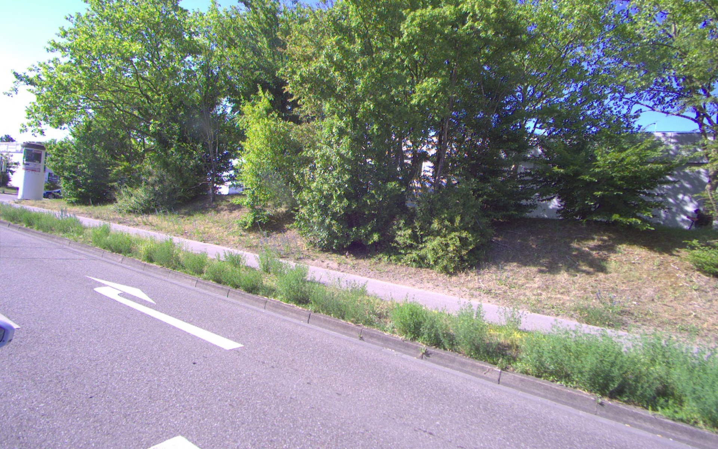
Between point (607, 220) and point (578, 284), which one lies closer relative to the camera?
point (578, 284)

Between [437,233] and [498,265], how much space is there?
1.93 metres

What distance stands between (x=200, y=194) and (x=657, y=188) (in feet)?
70.7

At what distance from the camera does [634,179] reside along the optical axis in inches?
452

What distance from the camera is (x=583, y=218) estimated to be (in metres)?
12.8

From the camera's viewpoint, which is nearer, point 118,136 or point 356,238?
point 356,238

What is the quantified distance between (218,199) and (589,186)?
17453mm

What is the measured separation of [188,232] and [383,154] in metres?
8.95

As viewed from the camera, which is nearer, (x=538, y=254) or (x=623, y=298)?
(x=623, y=298)

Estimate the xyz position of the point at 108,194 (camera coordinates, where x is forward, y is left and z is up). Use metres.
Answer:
(24.09, 16.49, 2.51)

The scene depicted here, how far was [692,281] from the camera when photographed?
8780 mm

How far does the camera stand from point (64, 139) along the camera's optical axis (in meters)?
22.8

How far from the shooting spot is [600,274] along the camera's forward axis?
957cm

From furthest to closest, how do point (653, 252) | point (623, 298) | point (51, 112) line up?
point (51, 112), point (653, 252), point (623, 298)

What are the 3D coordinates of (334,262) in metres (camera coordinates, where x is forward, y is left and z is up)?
(11.46, 0.80, -0.83)

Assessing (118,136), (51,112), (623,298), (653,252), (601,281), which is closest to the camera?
(623,298)

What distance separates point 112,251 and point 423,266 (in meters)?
8.55

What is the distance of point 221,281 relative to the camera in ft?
24.7

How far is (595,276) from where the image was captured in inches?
374

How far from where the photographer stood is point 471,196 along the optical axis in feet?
36.7

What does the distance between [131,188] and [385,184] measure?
1688 cm

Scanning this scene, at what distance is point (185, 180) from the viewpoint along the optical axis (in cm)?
2046

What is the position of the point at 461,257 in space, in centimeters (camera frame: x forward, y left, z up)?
(1078, -294, -65)
